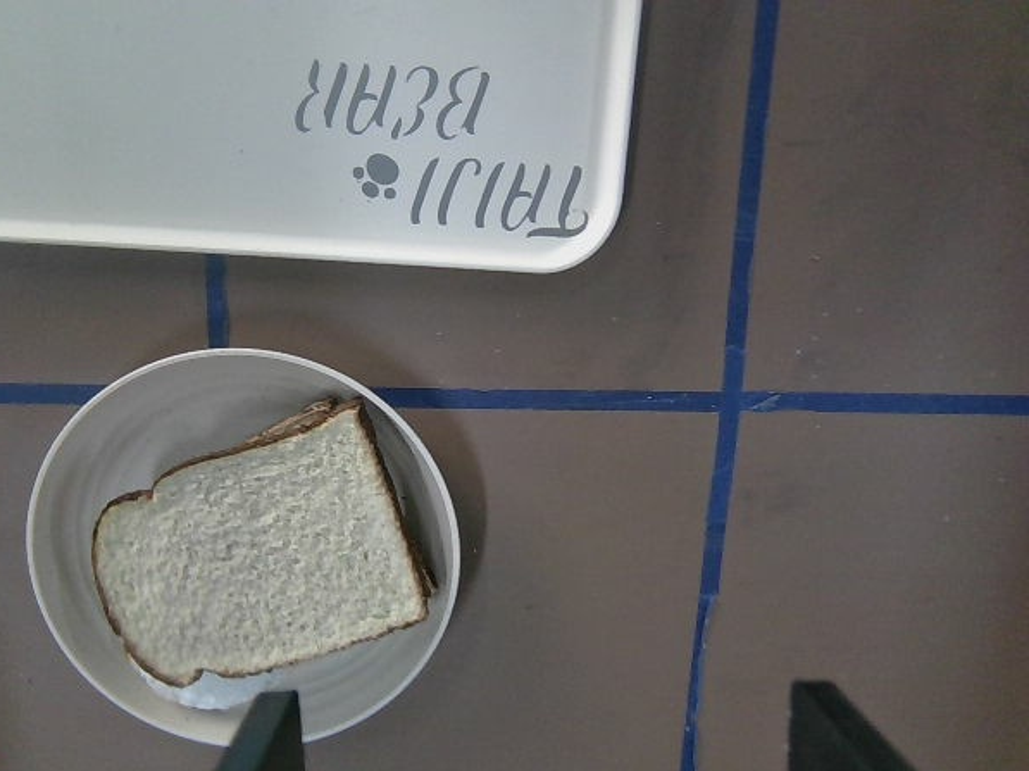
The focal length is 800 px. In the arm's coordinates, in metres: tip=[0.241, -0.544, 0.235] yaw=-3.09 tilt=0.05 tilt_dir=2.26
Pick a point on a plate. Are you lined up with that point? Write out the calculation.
Plate: pixel (185, 406)
Spot straight below the gripper: (492, 460)
Error right in the picture ≈ -0.145 m
Error up in the picture ≈ 0.032 m
Picture right, in the arm's axes = (cos(yaw), sin(yaw)) = (cos(-3.09), sin(-3.09)) = (-0.999, -0.052)
Picture up, in the arm's axes = (-sin(yaw), cos(yaw)) = (0.052, -0.999)
Move = error right × picture right + error up × picture up = -0.145 × (-0.999, -0.052) + 0.032 × (0.052, -0.999) = (0.147, -0.024) m
New position = tip + move = (0.241, -0.544) + (0.147, -0.024) = (0.388, -0.568) m
Distance to move = √(0.147² + (-0.024)²) = 0.149 m
Lined up (within 0.02 m)? 0.149 ≥ 0.02, so no
